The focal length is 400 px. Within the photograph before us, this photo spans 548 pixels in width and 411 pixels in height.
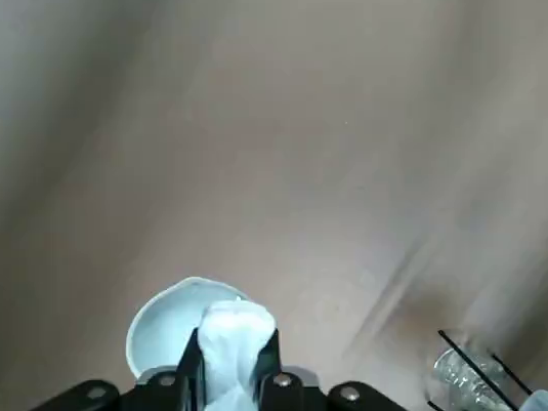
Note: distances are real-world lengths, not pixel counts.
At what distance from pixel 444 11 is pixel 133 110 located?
0.295 m

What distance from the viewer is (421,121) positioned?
40.3cm

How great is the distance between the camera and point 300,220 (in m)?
0.394

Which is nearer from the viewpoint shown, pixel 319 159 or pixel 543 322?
pixel 319 159

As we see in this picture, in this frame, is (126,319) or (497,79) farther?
(497,79)

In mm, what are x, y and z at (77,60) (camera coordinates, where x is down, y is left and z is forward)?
(-110, 150, 301)

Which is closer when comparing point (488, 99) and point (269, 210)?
point (269, 210)

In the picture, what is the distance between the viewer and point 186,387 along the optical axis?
0.356 ft

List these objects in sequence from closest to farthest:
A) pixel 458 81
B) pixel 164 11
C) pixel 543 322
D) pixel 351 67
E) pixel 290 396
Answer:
pixel 290 396 < pixel 164 11 < pixel 351 67 < pixel 458 81 < pixel 543 322

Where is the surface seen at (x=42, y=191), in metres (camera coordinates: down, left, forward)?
(-0.012, 0.189, 0.316)

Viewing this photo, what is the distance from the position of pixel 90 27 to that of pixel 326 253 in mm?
290

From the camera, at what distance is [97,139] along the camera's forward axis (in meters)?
0.319

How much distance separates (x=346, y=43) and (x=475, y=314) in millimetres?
368

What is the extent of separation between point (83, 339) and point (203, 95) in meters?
0.250

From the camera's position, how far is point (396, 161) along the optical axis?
40.8 centimetres

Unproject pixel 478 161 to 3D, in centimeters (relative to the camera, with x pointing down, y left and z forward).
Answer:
(-4.7, -22.1, 43.8)

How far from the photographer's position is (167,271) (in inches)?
14.42

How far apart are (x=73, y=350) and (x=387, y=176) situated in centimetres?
34.9

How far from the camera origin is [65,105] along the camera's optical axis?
305mm

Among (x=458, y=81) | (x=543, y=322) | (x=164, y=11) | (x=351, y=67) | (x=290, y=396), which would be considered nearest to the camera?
(x=290, y=396)

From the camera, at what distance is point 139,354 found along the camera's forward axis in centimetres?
18.7

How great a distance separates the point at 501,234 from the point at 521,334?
166mm

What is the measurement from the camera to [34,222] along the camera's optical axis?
12.62 inches
